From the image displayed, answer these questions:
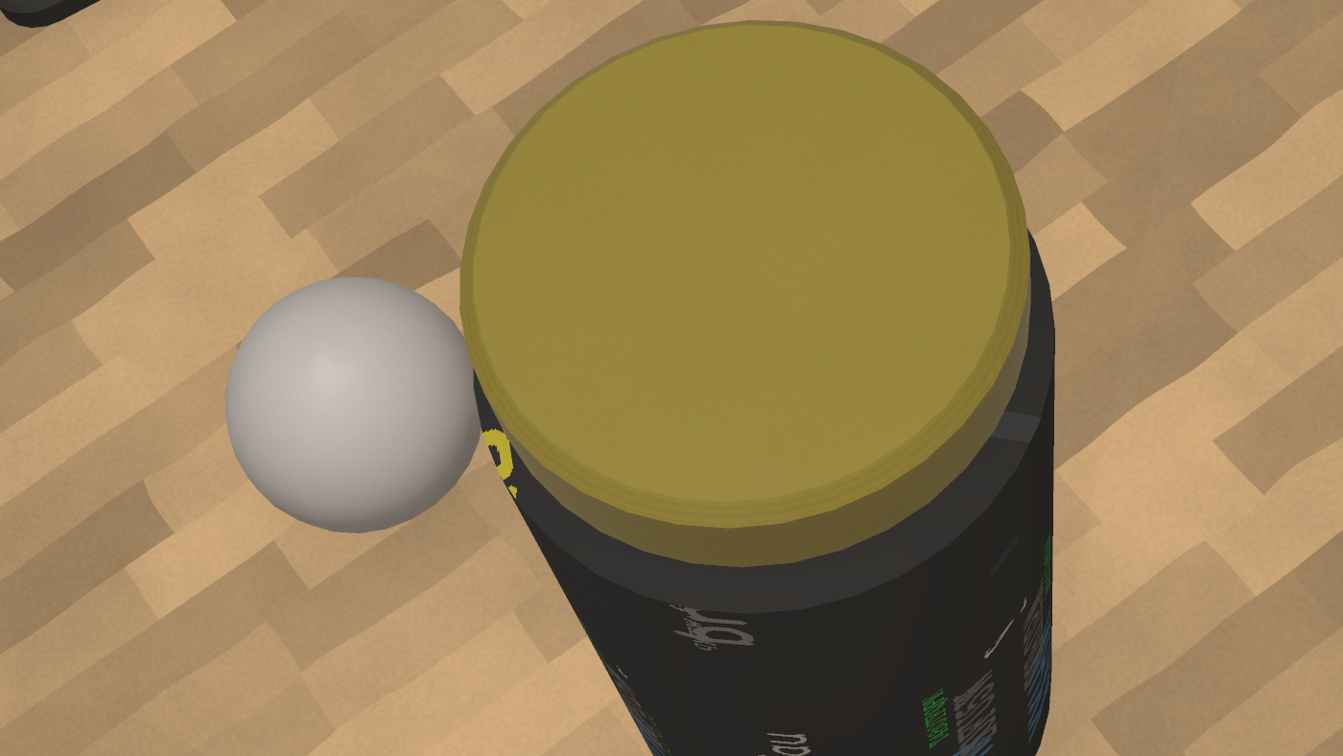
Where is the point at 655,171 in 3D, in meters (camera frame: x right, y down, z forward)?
(-0.002, -0.022, 0.243)

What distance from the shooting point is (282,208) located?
0.426 m

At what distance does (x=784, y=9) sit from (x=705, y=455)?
0.707 ft

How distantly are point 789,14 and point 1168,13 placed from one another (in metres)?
0.070

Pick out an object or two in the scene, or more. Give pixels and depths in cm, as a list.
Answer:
- jar (777, 394): 23.0 cm

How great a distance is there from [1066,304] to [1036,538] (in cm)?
12.6

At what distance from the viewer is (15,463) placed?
41.1 centimetres

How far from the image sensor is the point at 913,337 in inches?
9.08

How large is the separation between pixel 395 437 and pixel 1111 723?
0.122m

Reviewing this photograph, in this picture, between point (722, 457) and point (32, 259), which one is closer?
point (722, 457)

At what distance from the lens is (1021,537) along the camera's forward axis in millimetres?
264

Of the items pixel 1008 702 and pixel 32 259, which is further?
pixel 32 259

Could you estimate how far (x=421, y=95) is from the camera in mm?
432

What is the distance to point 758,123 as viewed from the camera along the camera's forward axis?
0.801ft

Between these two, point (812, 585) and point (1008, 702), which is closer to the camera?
point (812, 585)

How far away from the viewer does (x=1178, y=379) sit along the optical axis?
1.263ft

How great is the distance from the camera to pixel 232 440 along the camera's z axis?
37.3 centimetres

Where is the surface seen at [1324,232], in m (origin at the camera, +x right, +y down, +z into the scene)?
(0.112, -0.025, 0.393)
